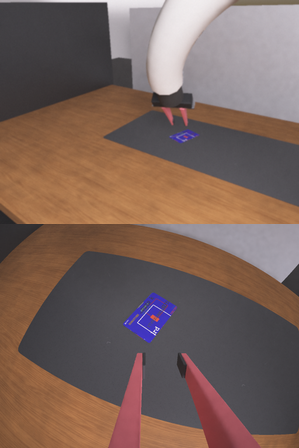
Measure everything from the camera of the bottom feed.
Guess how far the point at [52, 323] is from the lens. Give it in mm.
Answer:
228 millimetres
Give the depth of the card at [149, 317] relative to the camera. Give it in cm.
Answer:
24.4 centimetres
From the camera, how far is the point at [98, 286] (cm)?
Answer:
26.6 centimetres
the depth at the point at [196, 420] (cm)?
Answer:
18.4 centimetres
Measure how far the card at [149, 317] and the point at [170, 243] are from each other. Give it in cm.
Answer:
24.5 centimetres
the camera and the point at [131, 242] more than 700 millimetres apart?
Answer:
No
